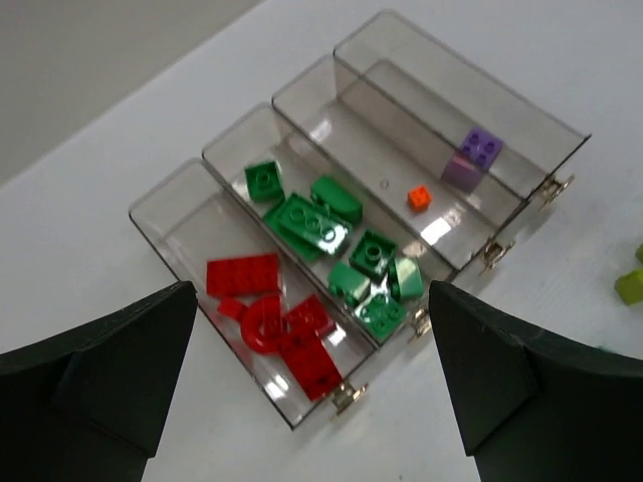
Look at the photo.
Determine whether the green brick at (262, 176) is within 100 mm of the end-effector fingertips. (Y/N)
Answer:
N
